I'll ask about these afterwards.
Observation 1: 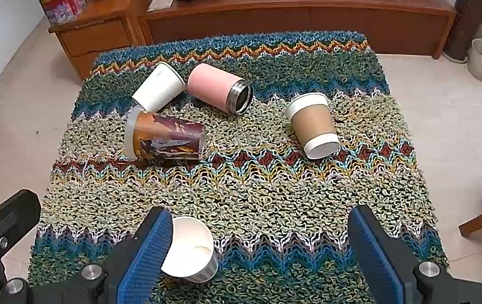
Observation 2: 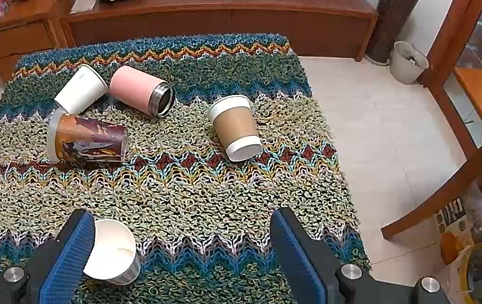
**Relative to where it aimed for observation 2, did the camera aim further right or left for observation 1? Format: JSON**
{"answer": "left"}

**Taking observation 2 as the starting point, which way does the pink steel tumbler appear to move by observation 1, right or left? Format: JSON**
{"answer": "right"}

